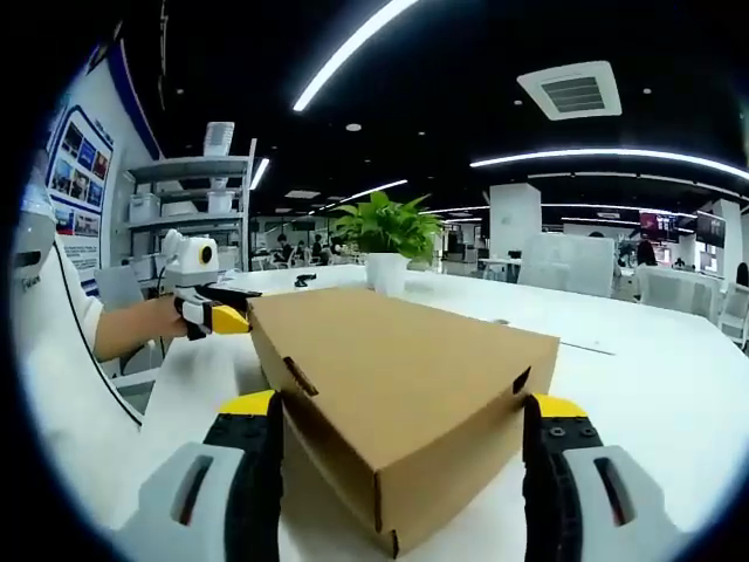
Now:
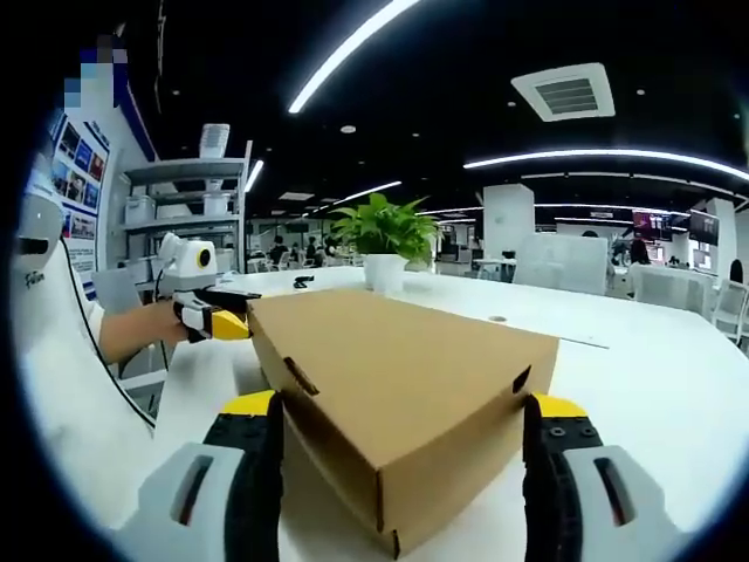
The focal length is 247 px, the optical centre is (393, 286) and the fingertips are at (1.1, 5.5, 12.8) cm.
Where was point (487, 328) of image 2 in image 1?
[488, 328]
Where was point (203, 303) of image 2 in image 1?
[203, 298]
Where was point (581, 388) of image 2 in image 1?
[582, 389]
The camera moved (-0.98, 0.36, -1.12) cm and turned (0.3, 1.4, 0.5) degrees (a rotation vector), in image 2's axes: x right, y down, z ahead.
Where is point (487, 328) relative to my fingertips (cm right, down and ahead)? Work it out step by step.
Match in image 1: (488, 328)
Lens distortion: small
Corrected for the turn = (488, 328) rotated by (-0.3, -1.4, -0.5) degrees = (482, 328)
Parallax in x = 482 - 487 = -5 px, too small to triangulate
Depth by eye ~ 16.3 cm
Right of the camera ~ 6.6 cm
Down from the camera ~ 3.0 cm
From the fingertips = (right, down, depth) - fingertips = (6.6, 3.0, 16.3) - (1.1, 5.5, 12.8) = (5.5, -2.5, 3.5) cm
Would closing now pinch that exact spot? no
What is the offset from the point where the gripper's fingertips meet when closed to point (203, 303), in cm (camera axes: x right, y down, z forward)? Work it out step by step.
Match in image 1: (203, 298)
Lens distortion: too large to triangulate
Depth by eye ~ 22.2 cm
Right of the camera ~ -22.0 cm
Down from the camera ~ 2.1 cm
From the fingertips = (right, down, depth) - fingertips = (-22.0, 2.1, 22.2) - (1.1, 5.5, 12.8) = (-23.1, -3.4, 9.4) cm
Would closing now pinch that exact spot? no
